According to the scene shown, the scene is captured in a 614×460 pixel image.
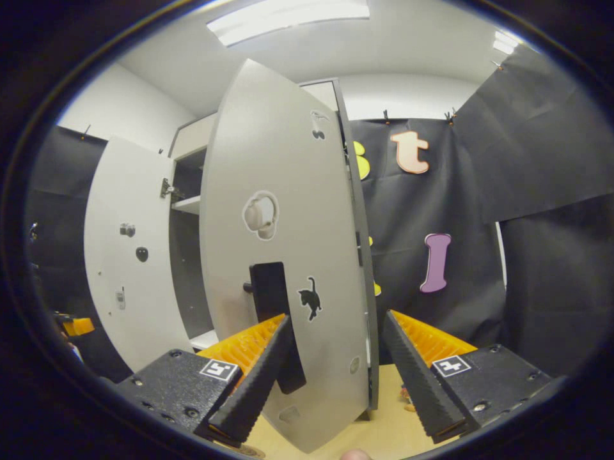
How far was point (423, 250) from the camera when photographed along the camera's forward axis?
0.76m

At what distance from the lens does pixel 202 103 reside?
1748 mm

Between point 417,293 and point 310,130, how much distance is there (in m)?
0.84

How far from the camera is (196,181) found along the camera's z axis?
58.1 centimetres

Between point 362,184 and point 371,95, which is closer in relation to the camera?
point 362,184

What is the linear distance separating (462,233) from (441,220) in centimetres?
12.8

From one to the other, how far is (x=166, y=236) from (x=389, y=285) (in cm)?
83.9

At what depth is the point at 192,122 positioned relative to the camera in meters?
0.48

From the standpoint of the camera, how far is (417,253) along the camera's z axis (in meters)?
0.76

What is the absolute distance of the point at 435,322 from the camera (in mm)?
724

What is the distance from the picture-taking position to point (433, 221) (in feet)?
2.47

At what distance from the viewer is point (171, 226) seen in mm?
473

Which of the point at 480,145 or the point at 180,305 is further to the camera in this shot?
the point at 480,145

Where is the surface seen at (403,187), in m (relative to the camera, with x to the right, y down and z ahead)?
(0.418, -0.215, 0.797)

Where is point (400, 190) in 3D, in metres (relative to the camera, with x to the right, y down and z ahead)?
(0.399, -0.197, 0.799)

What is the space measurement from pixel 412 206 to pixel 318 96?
63.5 cm

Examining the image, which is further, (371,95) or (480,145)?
(371,95)

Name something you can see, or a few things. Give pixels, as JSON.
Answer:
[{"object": "black handle", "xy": [271, 300]}, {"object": "small toy", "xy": [405, 395]}]
